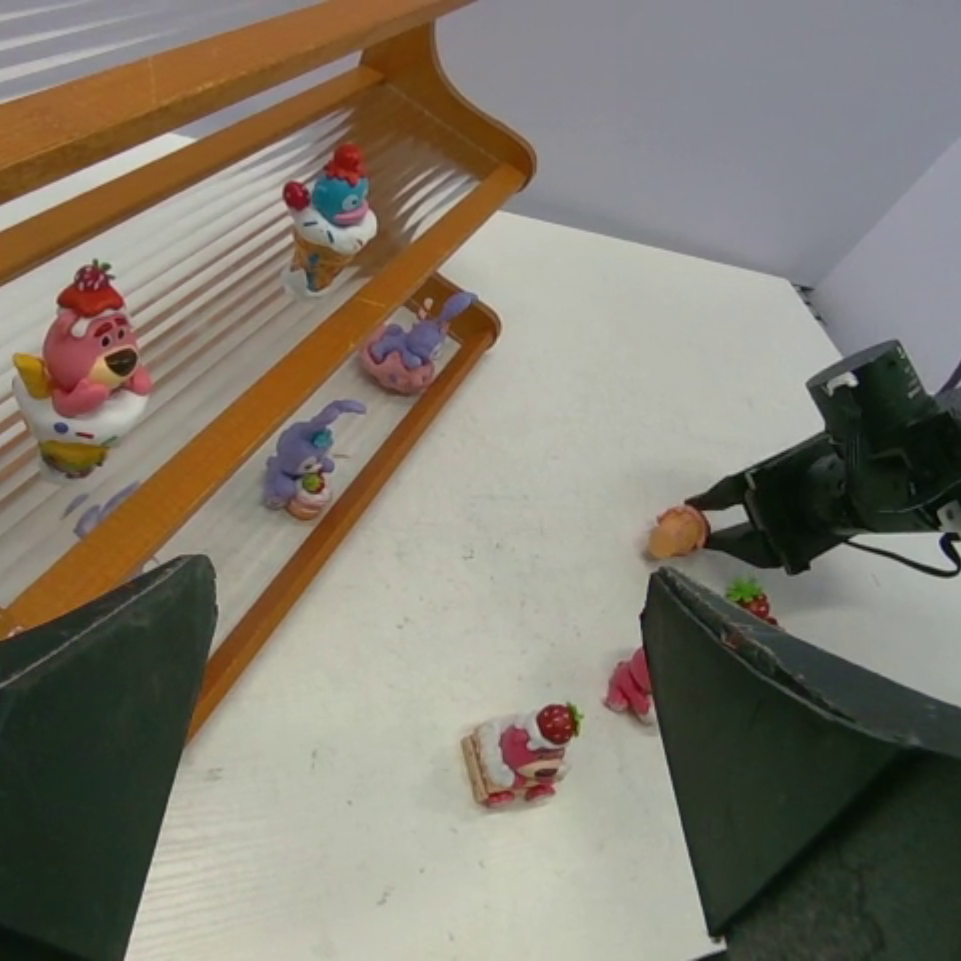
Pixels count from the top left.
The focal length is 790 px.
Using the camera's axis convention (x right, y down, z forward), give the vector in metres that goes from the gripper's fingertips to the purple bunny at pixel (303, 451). (-0.084, -0.040, 0.320)
